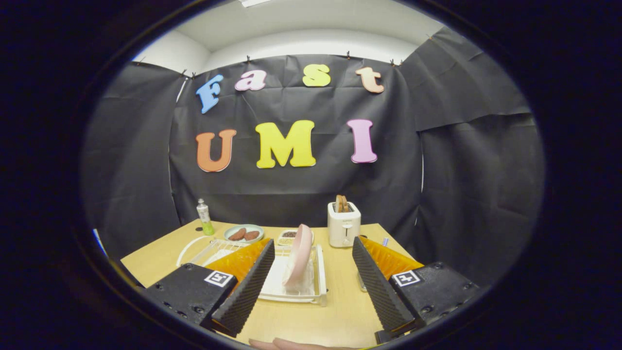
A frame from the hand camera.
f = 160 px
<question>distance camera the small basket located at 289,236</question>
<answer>Around 66 centimetres</answer>
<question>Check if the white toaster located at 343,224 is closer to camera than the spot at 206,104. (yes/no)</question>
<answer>Yes</answer>
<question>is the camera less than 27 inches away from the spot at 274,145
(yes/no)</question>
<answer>No</answer>
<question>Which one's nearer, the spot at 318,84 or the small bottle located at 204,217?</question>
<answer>The small bottle located at 204,217</answer>
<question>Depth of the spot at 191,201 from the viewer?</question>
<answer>Around 83 centimetres</answer>
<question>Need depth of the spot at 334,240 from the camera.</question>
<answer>Around 57 centimetres</answer>
